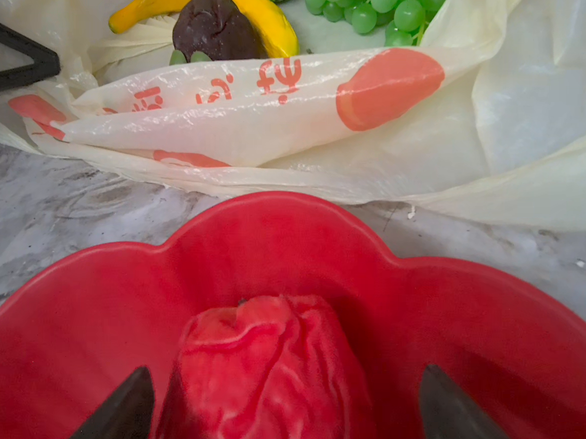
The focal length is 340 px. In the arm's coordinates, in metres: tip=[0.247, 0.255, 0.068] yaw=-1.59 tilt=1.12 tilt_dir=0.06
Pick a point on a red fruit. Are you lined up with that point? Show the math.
Red fruit: at (261, 351)
Where the gripper would land if it went straight down: (289, 384)
Gap right in the image: about -0.006 m
Gap up in the image: about 0.005 m
Image right, in the arm's axes = (cos(yaw), sin(yaw)) = (cos(-1.59), sin(-1.59)) = (-0.019, -1.000)
Image up, in the arm's axes = (-sin(yaw), cos(yaw)) = (1.000, -0.019)
Move = gap right * image right + gap up * image up = -0.006 * (-0.019, -1.000) + 0.005 * (1.000, -0.019) = (0.005, 0.006) m
Goal = tip + move = (0.247, 0.255) + (0.005, 0.006) = (0.252, 0.261) m
Distance to move = sqrt(0.005^2 + 0.006^2) = 0.008 m
Lined up (within 0.02 m)? 0.008 < 0.02, so yes
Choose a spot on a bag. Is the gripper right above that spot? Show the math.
Bag: at (515, 50)
Where the gripper would land if it went straight down: (289, 384)
Gap right in the image: about 0.095 m
Gap up in the image: about 0.109 m
Image right, in the arm's axes = (cos(yaw), sin(yaw)) = (cos(-1.59), sin(-1.59)) = (-0.019, -1.000)
Image up, in the arm's axes = (-sin(yaw), cos(yaw)) = (1.000, -0.019)
Move = gap right * image right + gap up * image up = 0.095 * (-0.019, -1.000) + 0.109 * (1.000, -0.019) = (0.107, -0.097) m
Goal = tip + move = (0.247, 0.255) + (0.107, -0.097) = (0.354, 0.158) m
Distance to move = sqrt(0.107^2 + (-0.097)^2) = 0.144 m
Lined up (within 0.02 m)? 0.144 >= 0.02, so no
